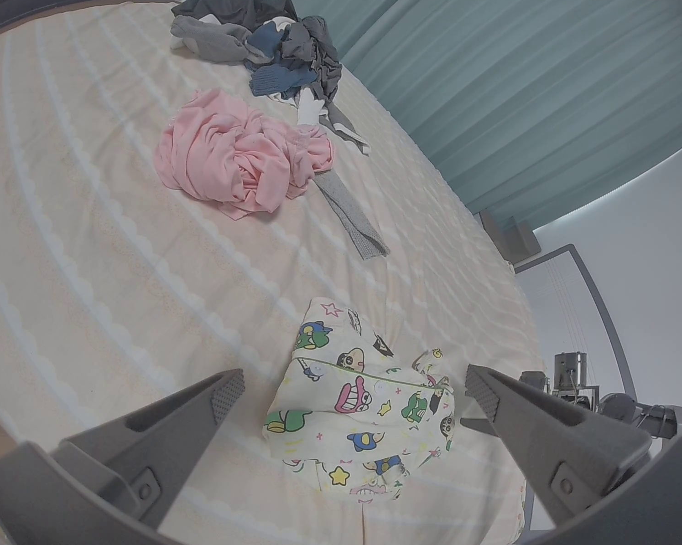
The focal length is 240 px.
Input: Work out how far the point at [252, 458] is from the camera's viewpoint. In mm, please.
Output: The estimated depth of the point at [252, 458] from the camera is 199mm.
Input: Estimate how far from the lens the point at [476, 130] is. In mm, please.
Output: The distance from the camera to the point at [476, 130] is 1113mm.
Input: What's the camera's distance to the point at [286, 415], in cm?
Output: The point at [286, 415] sits 20.1cm from the camera.
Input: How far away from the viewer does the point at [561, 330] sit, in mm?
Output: Relative to the camera, the point at [561, 330] sits at a depth of 867mm.
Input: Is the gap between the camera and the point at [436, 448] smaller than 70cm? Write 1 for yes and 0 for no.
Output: 1
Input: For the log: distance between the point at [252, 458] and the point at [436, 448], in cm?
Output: The actual distance between the point at [252, 458] and the point at [436, 448] is close to 28.5cm.
